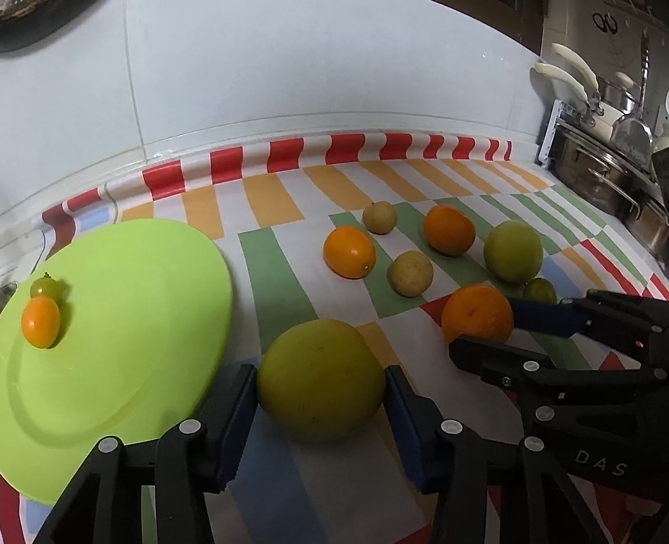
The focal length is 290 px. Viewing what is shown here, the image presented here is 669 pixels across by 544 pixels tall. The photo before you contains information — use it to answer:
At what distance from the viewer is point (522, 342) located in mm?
160

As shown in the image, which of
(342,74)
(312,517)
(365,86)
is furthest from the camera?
(365,86)

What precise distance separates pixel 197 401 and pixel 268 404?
0.037 m

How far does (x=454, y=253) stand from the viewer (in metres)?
0.212

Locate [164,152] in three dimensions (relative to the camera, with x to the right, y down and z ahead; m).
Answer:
(-0.183, -0.136, 0.263)

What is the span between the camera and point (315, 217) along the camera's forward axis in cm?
24.8

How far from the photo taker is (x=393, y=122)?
356 mm

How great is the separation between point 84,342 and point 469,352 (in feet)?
0.740

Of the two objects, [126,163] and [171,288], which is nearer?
[171,288]

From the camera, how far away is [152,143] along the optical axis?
251 mm

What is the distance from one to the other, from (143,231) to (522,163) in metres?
0.628

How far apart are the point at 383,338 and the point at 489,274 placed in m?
0.113

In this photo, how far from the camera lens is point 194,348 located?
0.424 feet

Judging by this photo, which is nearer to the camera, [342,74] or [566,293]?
[566,293]

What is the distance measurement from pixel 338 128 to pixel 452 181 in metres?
0.156

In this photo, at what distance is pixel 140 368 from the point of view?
12.6cm

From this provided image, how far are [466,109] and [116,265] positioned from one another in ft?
1.661

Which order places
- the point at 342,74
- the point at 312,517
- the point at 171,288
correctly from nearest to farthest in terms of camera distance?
1. the point at 312,517
2. the point at 171,288
3. the point at 342,74

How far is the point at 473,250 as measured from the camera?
9.03 inches

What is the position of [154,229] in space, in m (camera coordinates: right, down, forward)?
(-0.140, -0.036, 0.198)

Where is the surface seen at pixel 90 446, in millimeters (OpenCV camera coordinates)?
(-117, 81, 84)

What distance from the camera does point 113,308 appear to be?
0.154 meters

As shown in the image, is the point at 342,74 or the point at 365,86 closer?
the point at 342,74
